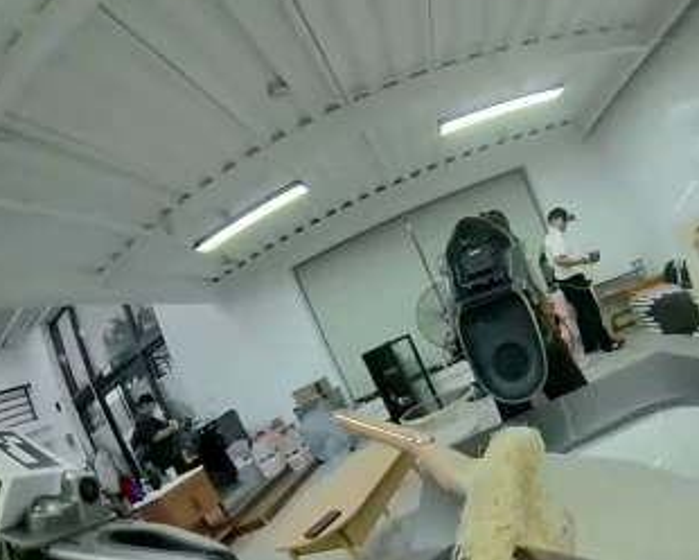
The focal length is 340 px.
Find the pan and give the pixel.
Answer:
[675, 520]

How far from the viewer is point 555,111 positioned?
3.755 m

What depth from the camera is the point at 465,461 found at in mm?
300

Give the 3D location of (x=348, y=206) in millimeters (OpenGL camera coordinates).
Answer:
(-32, 991, -4960)

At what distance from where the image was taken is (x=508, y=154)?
437.8 cm

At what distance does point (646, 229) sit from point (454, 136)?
259.0 cm

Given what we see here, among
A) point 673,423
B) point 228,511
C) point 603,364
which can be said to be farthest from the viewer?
point 228,511

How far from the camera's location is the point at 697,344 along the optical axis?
179.5 cm

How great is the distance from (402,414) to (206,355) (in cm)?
308.8

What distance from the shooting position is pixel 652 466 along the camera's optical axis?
25.5cm

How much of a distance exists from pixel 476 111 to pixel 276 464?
4353mm

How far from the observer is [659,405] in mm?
290

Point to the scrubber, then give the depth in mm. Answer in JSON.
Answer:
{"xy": [494, 540], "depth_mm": 71}

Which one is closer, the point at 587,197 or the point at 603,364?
the point at 603,364

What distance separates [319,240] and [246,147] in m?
2.086

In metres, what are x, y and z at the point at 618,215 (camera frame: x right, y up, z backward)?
(3.392, 1.100, -3.681)

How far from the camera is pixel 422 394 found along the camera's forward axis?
406.5 cm

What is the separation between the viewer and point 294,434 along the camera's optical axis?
14.022 ft
